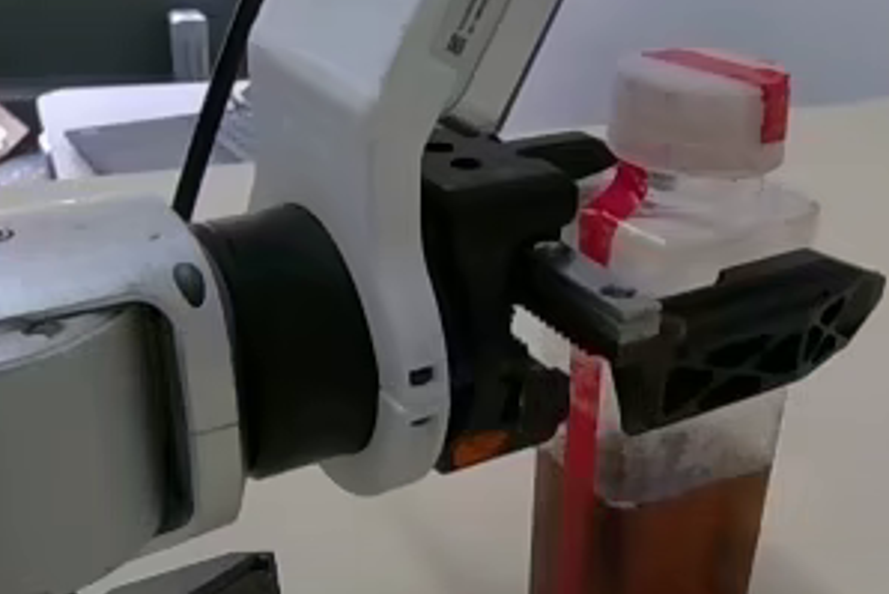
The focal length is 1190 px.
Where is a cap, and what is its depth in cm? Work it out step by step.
Position in the image: (699, 111)
Opposite edges: (615, 103), (784, 120)
Size in pixels = sqrt((784 - 615)^2 + (120 - 103)^2) = 170 px
Real size: about 3.5 cm
Depth = focal length * real size / size in pixels = 1190 * 3.5 / 170 = 24.5 cm
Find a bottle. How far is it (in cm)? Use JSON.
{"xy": [645, 523], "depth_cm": 28.8}
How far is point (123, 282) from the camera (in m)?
0.177
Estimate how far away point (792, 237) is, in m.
0.256
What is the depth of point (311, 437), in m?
0.204
